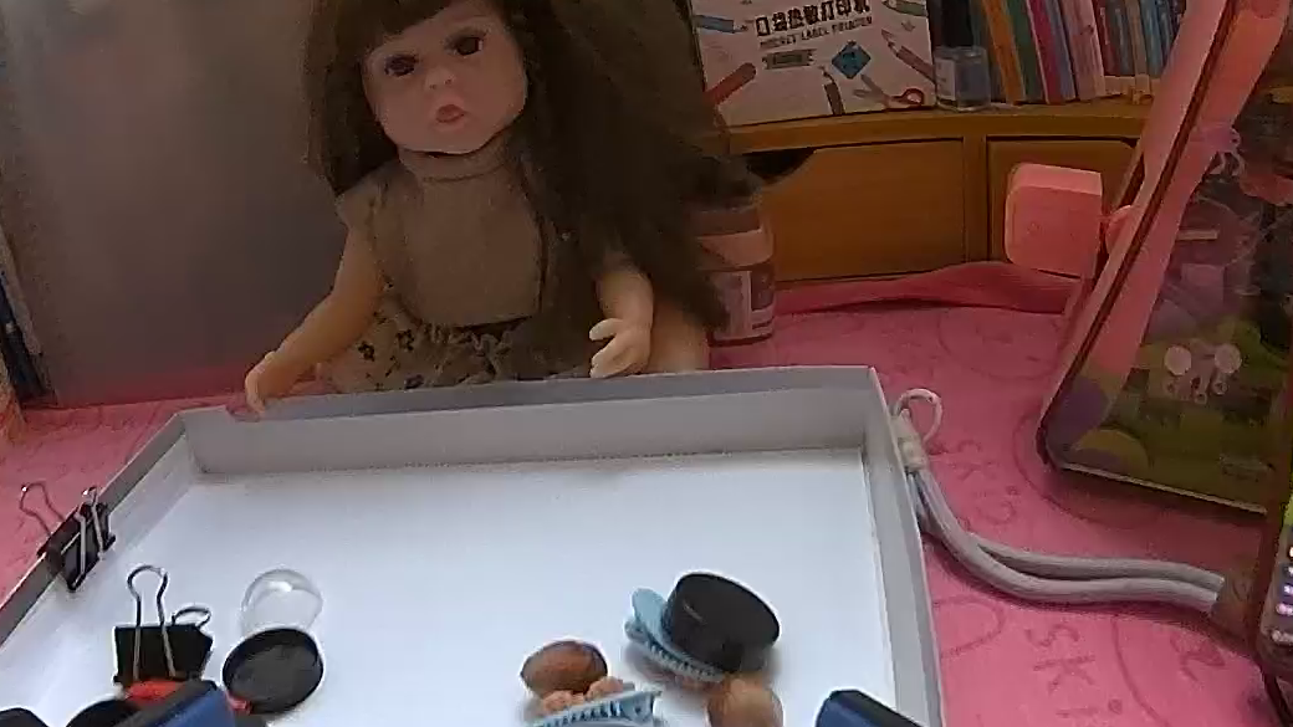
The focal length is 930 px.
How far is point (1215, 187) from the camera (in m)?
0.217
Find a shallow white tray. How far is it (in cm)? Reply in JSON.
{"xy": [464, 532], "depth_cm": 34.4}
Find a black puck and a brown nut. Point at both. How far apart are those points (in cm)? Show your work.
Black puck: pixel (719, 621), depth ≈ 25.2 cm
Brown nut: pixel (567, 666), depth ≈ 25.8 cm
Offset across the image ≈ 4.4 cm
Depth offset = 25.8 − 25.2 = 0.6 cm
Total distance = √(offset across the image² + depth offset²) = √(4.4² + 0.6²) = 4.4 cm
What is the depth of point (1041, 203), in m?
0.291
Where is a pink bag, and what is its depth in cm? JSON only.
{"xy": [1196, 206], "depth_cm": 22.4}
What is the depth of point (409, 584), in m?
0.324
